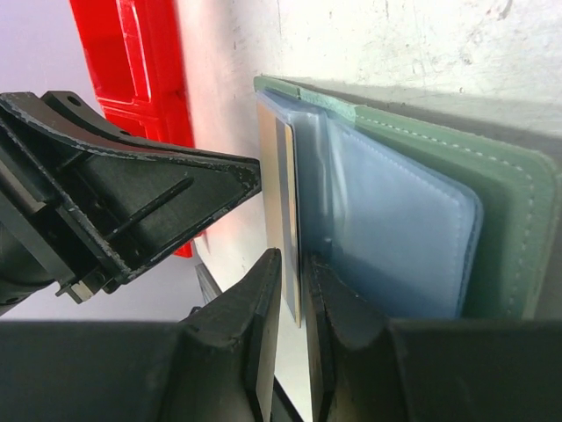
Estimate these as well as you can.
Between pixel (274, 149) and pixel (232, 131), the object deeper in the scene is pixel (232, 131).
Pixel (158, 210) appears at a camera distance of 7.7 inches.
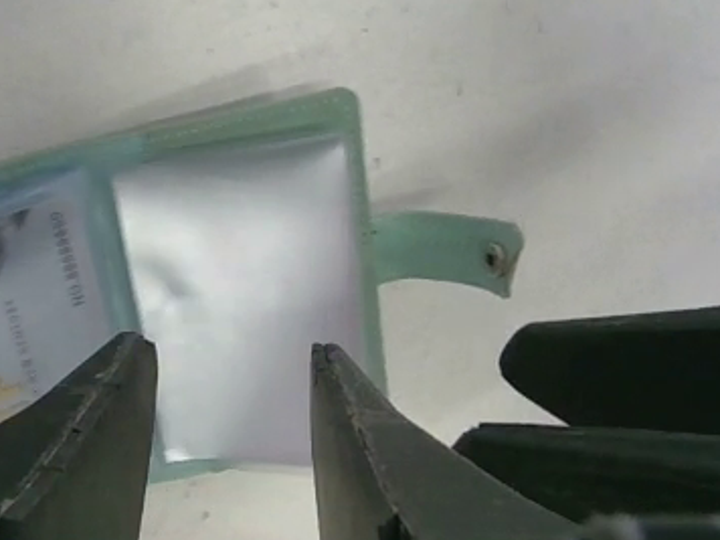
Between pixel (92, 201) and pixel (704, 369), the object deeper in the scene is pixel (92, 201).
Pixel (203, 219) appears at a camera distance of 9.3 inches.
